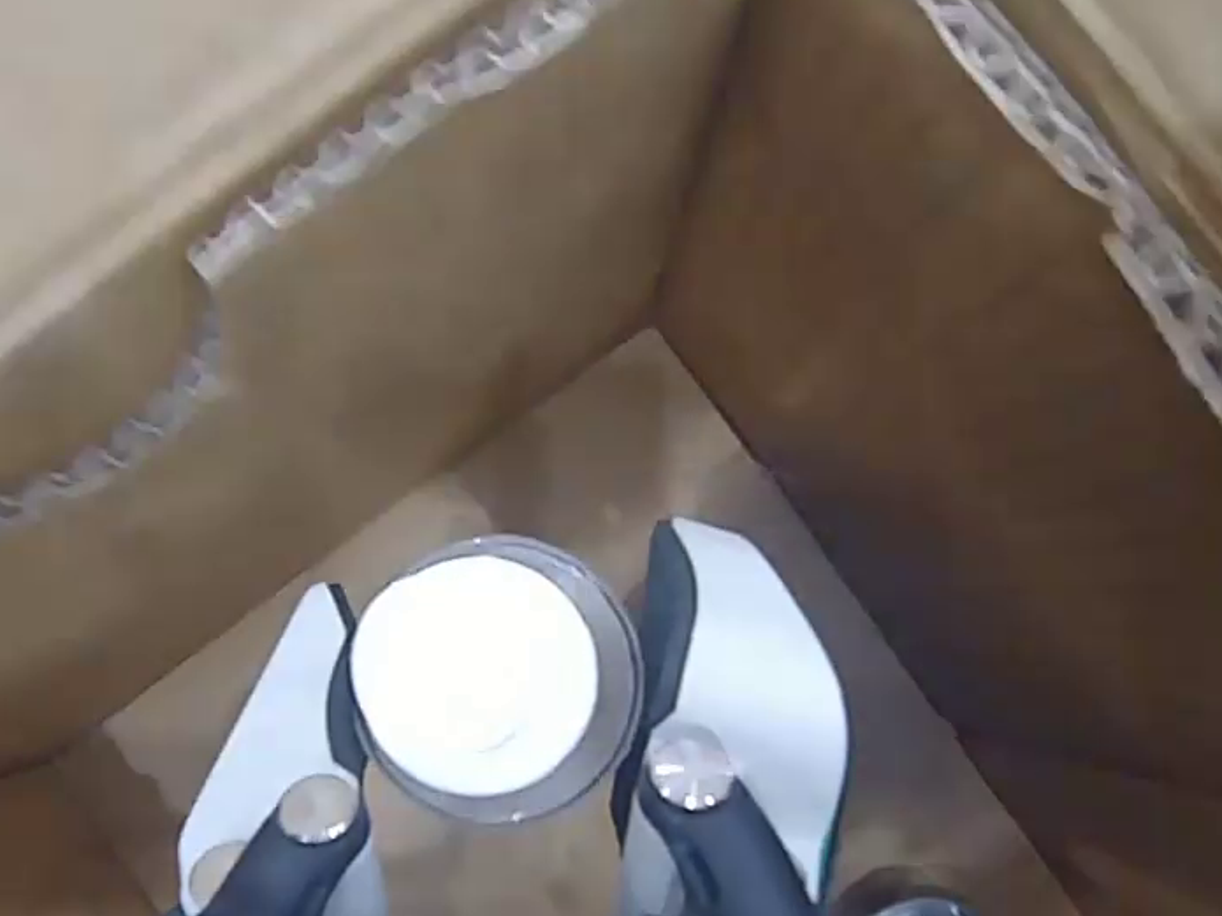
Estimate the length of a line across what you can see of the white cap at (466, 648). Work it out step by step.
Physical span ≈ 2.7 cm
Edge pixels: (433, 565), (523, 791)
Apparent span = √((523 − 433)² + (791 − 565)²) = 243 px
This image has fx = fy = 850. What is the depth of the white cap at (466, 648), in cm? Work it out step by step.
Depth = focal length × physical span / apparent span = 850 × 2.7 / 243 = 9.4 cm
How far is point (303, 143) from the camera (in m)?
0.091
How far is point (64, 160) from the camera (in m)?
0.086
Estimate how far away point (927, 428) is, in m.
0.154
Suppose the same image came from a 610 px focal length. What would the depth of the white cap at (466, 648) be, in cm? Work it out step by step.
Depth = focal length × physical span / apparent span = 610 × 2.7 / 243 = 6.8 cm
